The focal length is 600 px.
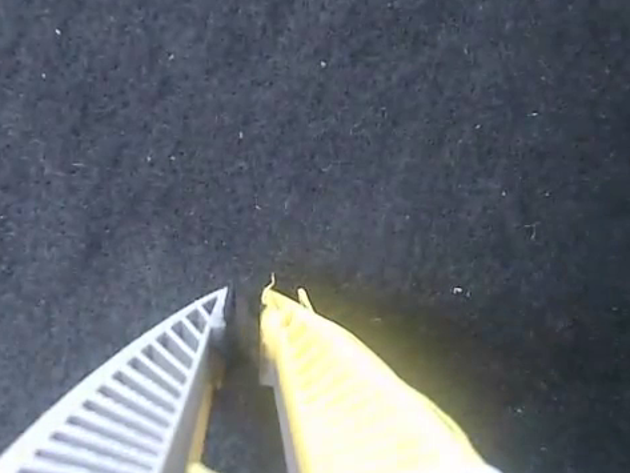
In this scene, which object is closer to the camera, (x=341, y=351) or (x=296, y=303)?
(x=341, y=351)

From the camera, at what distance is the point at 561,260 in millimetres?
132

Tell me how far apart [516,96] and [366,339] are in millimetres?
62

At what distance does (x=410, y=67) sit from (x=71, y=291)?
9.1cm

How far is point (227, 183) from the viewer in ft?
0.44

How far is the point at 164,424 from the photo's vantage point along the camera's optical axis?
0.09m

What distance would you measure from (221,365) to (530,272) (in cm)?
6.8

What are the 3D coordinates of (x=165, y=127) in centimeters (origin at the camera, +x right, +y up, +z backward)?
(-3.4, 2.5, -13.6)

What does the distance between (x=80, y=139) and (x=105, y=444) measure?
0.07 m

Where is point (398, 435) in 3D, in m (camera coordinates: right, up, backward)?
(0.012, -0.028, -0.088)

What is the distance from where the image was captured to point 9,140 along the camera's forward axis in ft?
0.45

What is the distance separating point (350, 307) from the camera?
0.13 meters

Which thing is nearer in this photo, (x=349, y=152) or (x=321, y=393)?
(x=321, y=393)

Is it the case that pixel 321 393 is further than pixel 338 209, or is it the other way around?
pixel 338 209

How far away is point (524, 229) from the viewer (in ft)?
0.43

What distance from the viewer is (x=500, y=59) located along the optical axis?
0.13 metres

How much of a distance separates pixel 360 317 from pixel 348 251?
1.5 centimetres

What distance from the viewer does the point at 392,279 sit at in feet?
0.44

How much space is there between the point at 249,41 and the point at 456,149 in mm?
52

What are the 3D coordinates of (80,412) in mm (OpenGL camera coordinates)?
(-35, -27, -92)

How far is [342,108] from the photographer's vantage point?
134 millimetres
